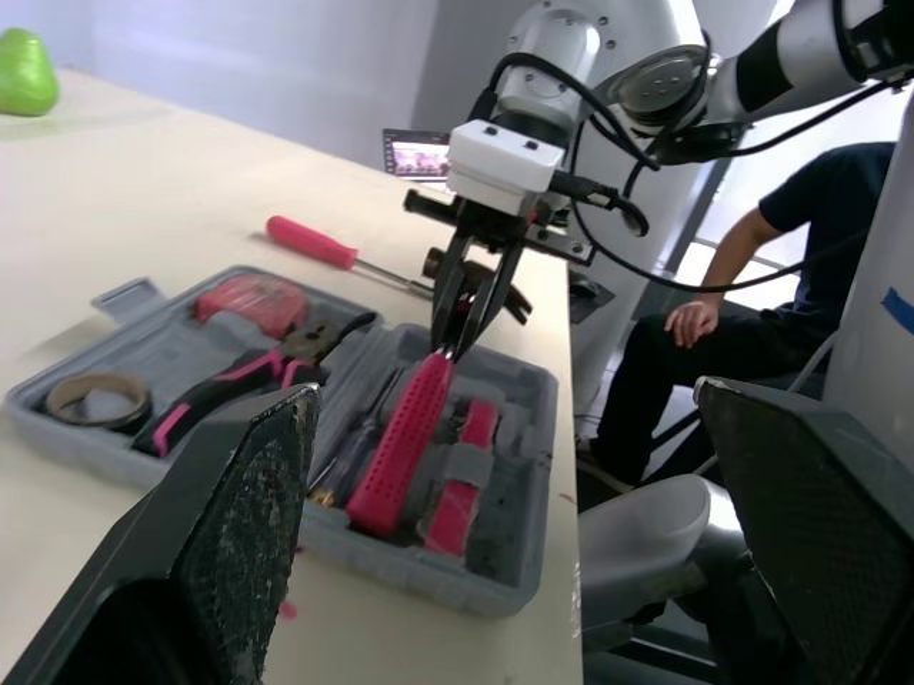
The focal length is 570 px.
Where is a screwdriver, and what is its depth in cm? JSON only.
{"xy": [290, 234], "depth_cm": 49.8}
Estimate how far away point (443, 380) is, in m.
0.304
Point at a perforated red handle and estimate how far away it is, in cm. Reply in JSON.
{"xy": [376, 505], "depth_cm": 23.4}
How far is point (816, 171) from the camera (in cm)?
101.4
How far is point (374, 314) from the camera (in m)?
0.360
